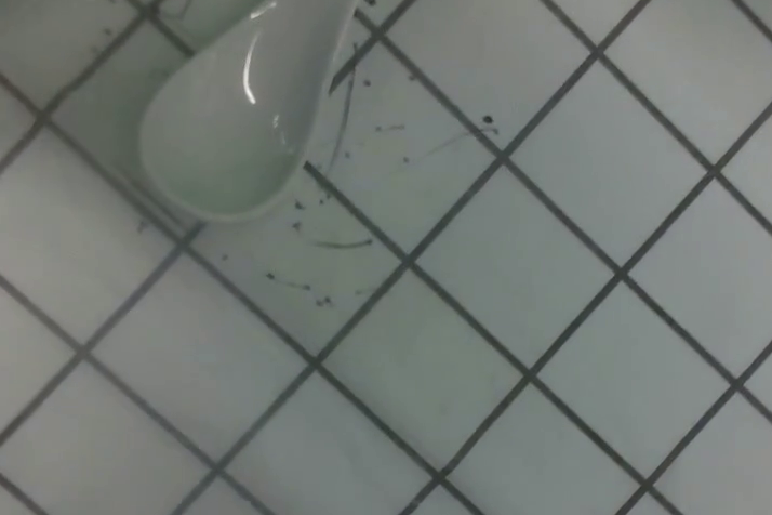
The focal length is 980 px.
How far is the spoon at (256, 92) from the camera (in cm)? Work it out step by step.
Real size: about 3.6 cm
Opposite edges: (180, 68), (318, 112)
Size in pixels = sqrt((318 - 180)^2 + (112 - 68)^2) = 145 px
Depth = focal length * real size / size in pixels = 980 * 3.6 / 145 = 24.3 cm
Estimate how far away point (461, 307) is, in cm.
27.9
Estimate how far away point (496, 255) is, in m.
0.280
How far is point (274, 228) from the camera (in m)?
0.271
